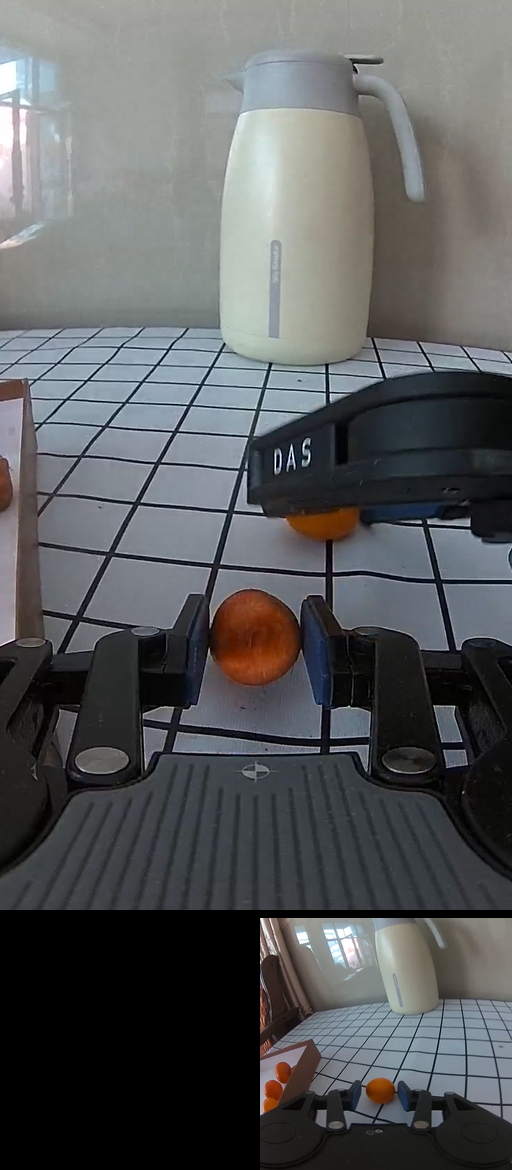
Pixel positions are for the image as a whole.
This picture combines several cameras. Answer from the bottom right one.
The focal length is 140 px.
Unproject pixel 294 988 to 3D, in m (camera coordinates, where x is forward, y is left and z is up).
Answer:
(0.574, 0.448, 0.280)

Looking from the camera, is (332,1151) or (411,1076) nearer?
(332,1151)

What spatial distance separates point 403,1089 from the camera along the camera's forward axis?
108 mm

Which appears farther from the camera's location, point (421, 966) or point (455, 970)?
point (455, 970)

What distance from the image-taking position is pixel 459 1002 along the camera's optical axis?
1.110 ft

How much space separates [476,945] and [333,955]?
0.489m

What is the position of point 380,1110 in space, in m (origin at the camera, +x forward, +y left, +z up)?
(0.155, 0.006, -0.077)

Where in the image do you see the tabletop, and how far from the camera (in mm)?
[441,1053], 208 mm

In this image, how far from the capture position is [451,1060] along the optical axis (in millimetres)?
191

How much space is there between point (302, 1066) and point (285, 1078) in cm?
5.5

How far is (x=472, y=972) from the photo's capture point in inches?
12.59

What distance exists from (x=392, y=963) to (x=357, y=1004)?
0.304m

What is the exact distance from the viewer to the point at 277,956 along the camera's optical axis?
469 millimetres

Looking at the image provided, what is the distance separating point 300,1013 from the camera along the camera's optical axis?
63.6 cm

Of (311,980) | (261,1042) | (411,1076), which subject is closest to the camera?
(411,1076)

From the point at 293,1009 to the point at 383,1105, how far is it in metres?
0.666

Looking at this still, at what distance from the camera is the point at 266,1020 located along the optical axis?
0.519 metres

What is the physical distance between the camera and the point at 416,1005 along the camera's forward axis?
317 millimetres
